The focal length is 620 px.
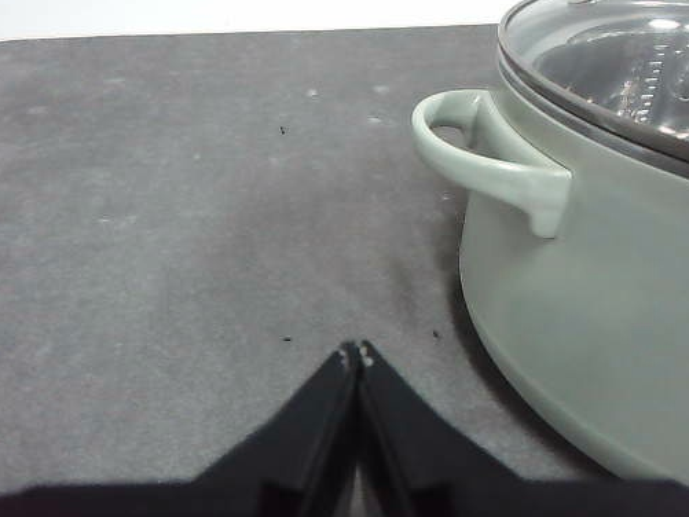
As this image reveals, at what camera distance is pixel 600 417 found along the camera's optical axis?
0.709 ft

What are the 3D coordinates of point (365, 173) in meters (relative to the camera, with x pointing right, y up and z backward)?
(0.015, 0.061, -0.446)

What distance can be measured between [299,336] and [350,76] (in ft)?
1.191

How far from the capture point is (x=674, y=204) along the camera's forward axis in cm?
16.9

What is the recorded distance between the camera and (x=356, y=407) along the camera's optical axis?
0.112 metres

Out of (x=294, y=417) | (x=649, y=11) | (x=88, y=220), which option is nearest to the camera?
(x=294, y=417)

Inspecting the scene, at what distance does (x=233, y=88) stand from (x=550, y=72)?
38.1cm

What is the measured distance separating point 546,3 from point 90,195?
0.310 m

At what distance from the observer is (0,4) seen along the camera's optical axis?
0.686m

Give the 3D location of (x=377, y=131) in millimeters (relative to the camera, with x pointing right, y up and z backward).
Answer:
(27, 104, -503)

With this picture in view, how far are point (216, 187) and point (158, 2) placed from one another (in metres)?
0.380

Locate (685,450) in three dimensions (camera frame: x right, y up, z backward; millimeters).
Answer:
(107, -60, -197)

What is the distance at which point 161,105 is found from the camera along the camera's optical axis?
0.551 metres

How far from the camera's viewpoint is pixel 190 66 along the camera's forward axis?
2.071 feet

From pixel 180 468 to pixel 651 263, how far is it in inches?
7.48

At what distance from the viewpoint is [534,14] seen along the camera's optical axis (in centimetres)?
26.9

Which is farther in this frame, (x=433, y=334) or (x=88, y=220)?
(x=88, y=220)

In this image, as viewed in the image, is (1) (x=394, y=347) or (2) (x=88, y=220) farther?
(2) (x=88, y=220)

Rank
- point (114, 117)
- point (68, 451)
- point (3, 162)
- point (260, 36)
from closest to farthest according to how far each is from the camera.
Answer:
point (68, 451), point (3, 162), point (114, 117), point (260, 36)

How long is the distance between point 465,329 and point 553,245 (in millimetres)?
116

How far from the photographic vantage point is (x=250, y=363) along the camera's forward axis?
30.0 cm

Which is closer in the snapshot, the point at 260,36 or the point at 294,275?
the point at 294,275

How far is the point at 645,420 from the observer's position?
203 mm
